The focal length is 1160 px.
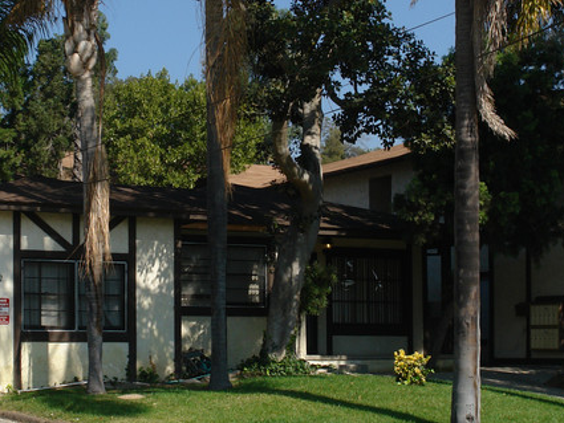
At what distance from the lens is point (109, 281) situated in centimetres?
2190

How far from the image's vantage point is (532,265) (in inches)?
1092

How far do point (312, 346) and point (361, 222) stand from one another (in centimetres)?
293

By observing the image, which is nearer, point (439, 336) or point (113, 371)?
point (113, 371)

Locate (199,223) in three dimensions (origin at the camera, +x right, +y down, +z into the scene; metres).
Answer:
(-1.67, 0.24, 23.41)

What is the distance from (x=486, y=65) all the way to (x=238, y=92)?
4.18 meters

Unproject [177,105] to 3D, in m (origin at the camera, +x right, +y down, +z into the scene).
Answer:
(-3.69, -3.73, 40.67)

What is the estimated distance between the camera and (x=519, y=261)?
28.0 metres

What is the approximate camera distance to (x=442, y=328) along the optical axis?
2570cm

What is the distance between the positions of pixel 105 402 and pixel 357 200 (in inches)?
603

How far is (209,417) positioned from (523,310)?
13.4 m

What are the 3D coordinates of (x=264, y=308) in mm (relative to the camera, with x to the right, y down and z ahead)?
(-361, 2023, 24104)

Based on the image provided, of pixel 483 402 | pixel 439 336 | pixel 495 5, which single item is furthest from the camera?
pixel 439 336

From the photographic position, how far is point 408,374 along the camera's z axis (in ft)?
65.1

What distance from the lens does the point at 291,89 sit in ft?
68.3

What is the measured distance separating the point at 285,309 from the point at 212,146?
4.59 meters

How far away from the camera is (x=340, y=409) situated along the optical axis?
16677 mm

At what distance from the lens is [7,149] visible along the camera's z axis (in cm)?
3666

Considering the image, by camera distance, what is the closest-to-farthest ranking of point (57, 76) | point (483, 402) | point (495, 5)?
1. point (495, 5)
2. point (483, 402)
3. point (57, 76)

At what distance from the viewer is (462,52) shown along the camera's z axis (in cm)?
1498

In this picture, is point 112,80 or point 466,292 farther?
point 112,80

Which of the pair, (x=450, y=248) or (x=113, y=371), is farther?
(x=450, y=248)

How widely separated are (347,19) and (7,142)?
63.2 ft
